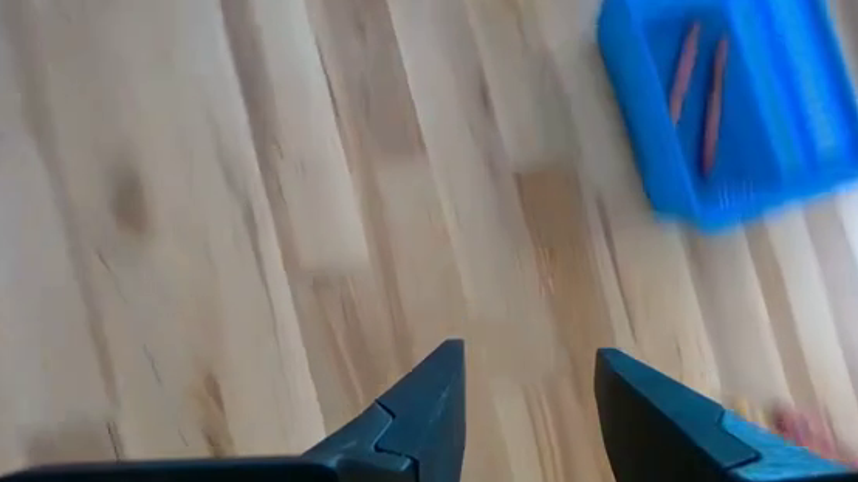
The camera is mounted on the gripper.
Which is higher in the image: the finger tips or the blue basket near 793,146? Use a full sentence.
In the image, the blue basket near 793,146 appears higher than the finger tips.
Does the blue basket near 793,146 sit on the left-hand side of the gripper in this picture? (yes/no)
No
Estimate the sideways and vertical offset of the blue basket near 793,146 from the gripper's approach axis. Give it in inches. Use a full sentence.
To line the gripper up with the blue basket near 793,146 in its own frame, it should move 6.6 inches to the right and 1.0 inches up.
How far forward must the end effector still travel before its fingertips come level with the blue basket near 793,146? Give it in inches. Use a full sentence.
The along-axis distance from the fingertips to the blue basket near 793,146 works out to 8.4 inches.
